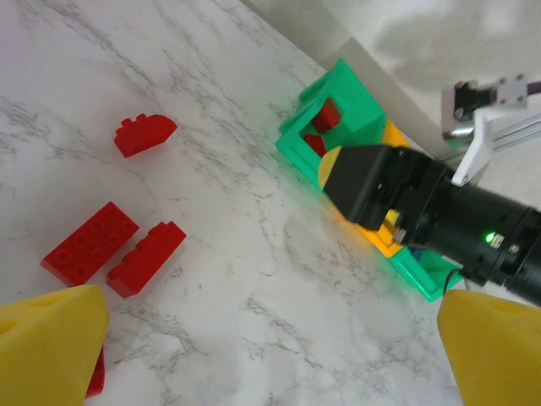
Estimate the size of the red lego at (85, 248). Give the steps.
Real size ≈ 6.4 cm
Endpoints: (58, 277), (122, 212)
Apparent size = √((122 - 58)² + (277 - 212)²) = 91 px
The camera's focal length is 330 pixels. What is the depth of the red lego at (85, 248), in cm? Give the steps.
Distance = focal length × real size / apparent size = 330 × 6.4 / 91 = 23.2 cm
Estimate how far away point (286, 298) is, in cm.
37.3
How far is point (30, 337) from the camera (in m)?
0.06
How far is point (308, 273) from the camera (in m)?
0.41
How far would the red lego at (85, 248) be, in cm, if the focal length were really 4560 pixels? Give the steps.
Distance = focal length × real size / apparent size = 4560 × 6.4 / 91 = 320.7 cm
